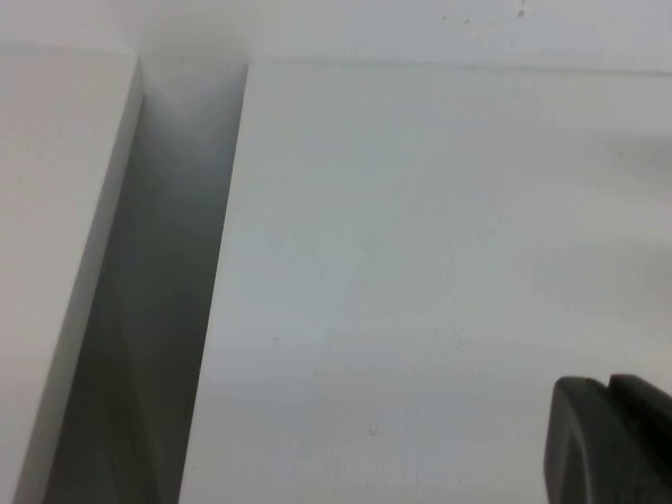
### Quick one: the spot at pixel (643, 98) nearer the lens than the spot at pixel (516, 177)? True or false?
false

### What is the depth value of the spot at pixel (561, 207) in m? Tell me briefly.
The depth is 0.427 m.

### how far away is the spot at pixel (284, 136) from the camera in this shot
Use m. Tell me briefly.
The depth is 0.470 m.

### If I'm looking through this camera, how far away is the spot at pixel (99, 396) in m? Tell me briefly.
0.776 m.

